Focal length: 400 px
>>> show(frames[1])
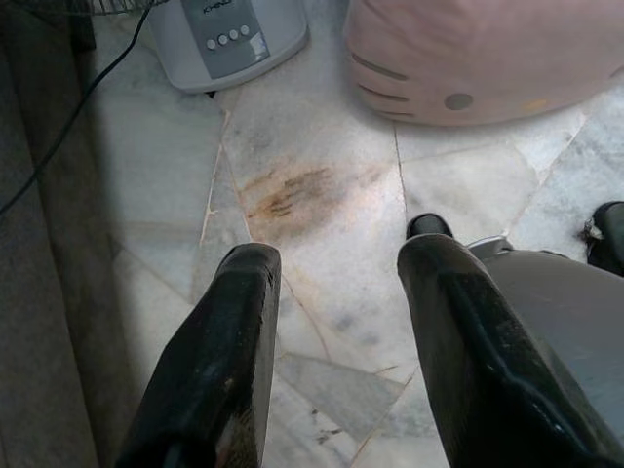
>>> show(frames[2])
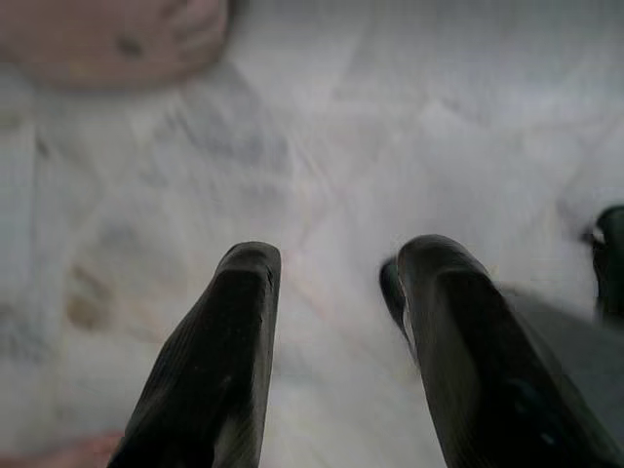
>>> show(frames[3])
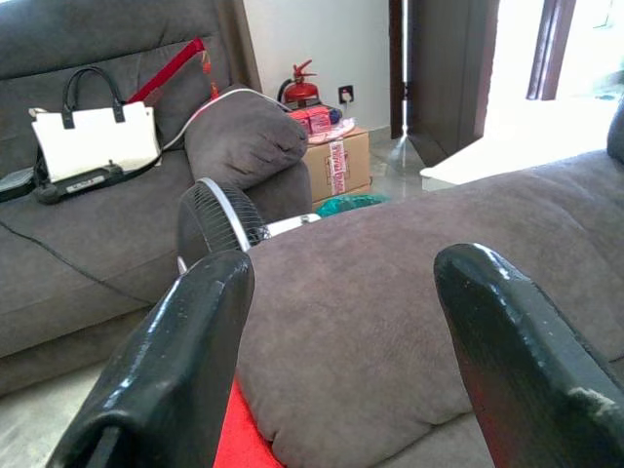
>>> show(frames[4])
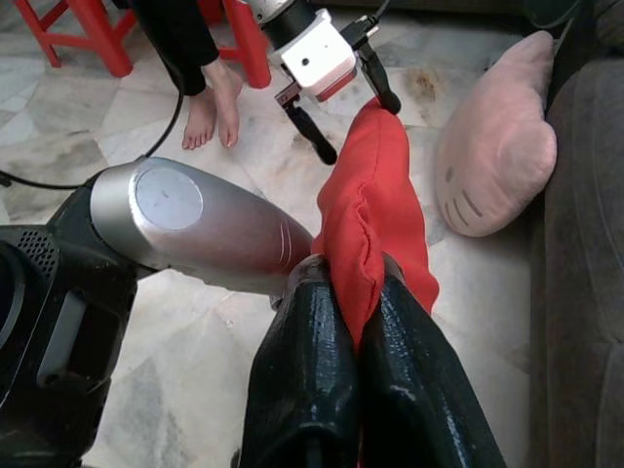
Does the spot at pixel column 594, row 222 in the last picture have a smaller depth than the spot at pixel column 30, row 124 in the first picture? No.
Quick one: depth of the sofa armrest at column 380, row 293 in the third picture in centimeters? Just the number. 39.8
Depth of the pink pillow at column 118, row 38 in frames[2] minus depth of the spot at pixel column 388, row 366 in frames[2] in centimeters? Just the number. -8.2
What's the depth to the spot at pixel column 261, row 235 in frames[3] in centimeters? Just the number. 64.0
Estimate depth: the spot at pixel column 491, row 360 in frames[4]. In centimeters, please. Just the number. 85.1
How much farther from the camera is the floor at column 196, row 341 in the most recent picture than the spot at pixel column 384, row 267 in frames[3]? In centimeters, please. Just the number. 52.6
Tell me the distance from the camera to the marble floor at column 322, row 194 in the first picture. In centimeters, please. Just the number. 63.2
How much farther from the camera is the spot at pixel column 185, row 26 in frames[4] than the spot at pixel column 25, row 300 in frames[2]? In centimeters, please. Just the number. 19.1
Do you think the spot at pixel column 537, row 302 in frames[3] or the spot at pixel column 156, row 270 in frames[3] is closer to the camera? spot at pixel column 537, row 302 in frames[3]
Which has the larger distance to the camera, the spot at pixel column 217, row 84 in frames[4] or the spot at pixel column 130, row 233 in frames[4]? spot at pixel column 217, row 84 in frames[4]
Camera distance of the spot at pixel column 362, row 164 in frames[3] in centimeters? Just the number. 122.3
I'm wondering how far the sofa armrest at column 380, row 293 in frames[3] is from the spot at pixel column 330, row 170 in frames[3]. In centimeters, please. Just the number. 81.8
